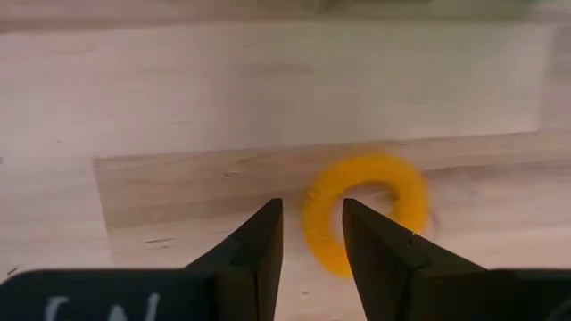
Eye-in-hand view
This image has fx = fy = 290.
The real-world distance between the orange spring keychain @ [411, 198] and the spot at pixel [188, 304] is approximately 11 cm.
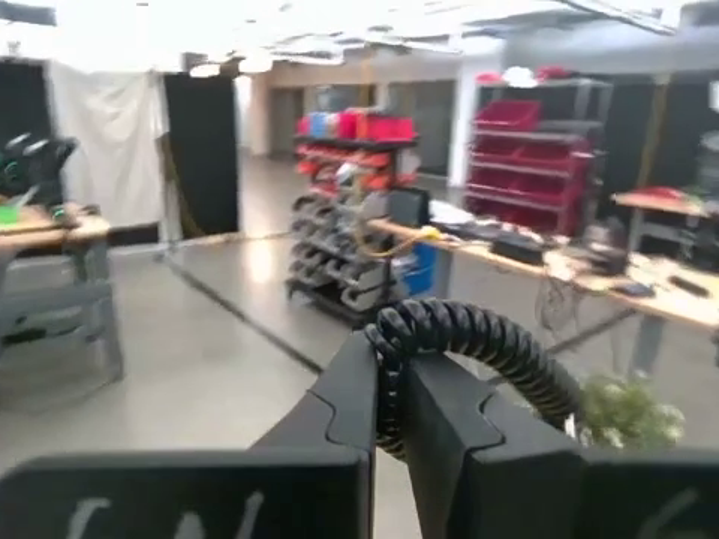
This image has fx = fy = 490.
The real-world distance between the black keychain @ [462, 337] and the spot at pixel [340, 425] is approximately 4 cm.
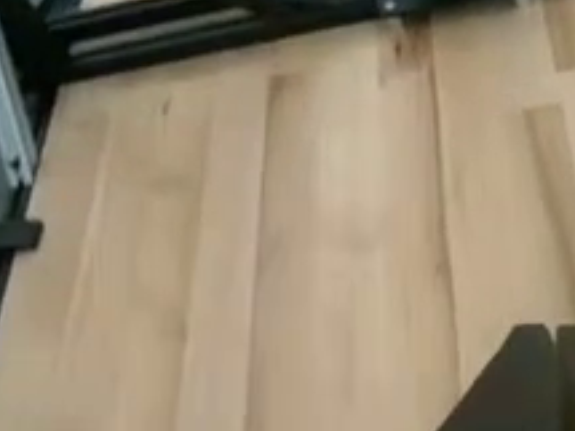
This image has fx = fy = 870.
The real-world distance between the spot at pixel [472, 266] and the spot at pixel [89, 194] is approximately 32 cm.
